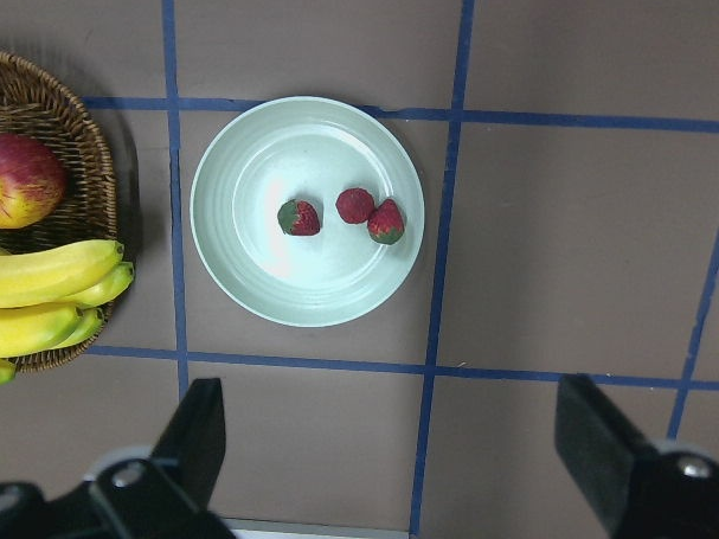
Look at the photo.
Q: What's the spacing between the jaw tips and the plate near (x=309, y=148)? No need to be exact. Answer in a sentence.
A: The separation between the fingertips and the plate near (x=309, y=148) measures 33cm.
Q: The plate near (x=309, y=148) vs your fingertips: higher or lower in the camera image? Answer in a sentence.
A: The plate near (x=309, y=148) is higher in the camera image.
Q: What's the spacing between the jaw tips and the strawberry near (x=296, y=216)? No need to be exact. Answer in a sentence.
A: The separation between the fingertips and the strawberry near (x=296, y=216) measures 31cm.
